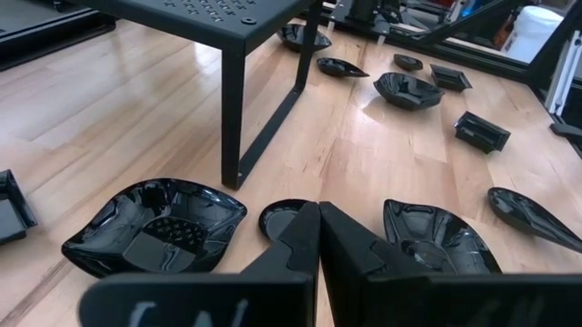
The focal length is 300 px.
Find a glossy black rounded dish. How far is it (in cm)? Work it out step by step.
Location: (160, 231)
Endpoints: (80, 230), (240, 221)
Apparent span = sqrt((240 - 80)^2 + (230 - 221)^2) = 160 px
Physical span: about 10.1 cm
Distance from the camera = focal length * physical span / apparent span = 300 * 10.1 / 160 = 18.9 cm
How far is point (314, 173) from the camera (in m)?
0.29
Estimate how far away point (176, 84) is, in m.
0.37
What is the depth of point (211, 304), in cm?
3.5
